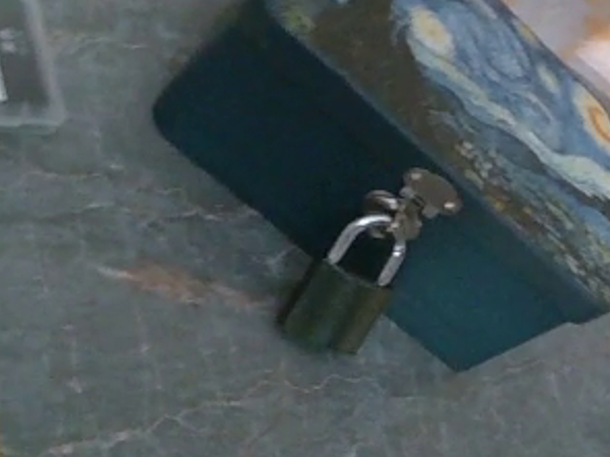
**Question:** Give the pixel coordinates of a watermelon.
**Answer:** I can't answer that: there isn't a watermelon in the photo.

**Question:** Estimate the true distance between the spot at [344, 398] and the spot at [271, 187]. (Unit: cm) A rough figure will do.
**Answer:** Around 8 cm.

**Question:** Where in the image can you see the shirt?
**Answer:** No shirt in view, so I can't say.

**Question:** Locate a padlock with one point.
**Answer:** [338, 294]

